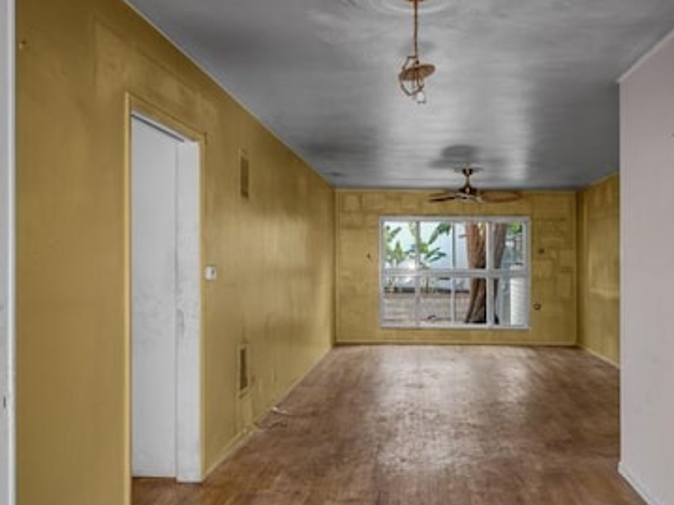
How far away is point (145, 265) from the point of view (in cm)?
407

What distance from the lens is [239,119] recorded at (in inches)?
196

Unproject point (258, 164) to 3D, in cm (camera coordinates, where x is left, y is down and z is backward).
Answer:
(64, -72, -556)

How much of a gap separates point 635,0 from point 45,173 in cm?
249

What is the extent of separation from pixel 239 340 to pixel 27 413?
272 cm

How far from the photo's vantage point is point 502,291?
1073 centimetres

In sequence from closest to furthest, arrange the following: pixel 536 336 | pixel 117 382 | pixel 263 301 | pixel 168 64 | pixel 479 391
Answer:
pixel 117 382
pixel 168 64
pixel 263 301
pixel 479 391
pixel 536 336

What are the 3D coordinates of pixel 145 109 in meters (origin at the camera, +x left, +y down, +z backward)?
(0.91, -0.68, -3.28)

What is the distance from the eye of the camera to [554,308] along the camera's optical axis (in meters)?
10.5

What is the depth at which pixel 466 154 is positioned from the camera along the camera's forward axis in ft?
23.3

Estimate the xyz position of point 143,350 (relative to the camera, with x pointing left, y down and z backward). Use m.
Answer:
(1.15, 0.58, -4.07)

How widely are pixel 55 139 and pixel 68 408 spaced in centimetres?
98

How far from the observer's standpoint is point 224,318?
459 cm

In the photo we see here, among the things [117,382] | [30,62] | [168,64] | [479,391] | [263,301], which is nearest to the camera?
[30,62]

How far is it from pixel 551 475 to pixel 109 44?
11.2ft

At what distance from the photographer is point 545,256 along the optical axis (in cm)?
1053

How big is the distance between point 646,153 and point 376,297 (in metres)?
7.31

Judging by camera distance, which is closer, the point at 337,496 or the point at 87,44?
the point at 87,44

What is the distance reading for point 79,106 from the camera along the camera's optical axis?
2.64 m

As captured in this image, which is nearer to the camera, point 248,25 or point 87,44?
point 87,44

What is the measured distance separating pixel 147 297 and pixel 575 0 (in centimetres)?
281

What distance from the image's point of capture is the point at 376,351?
9799 millimetres

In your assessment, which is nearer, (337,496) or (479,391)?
(337,496)
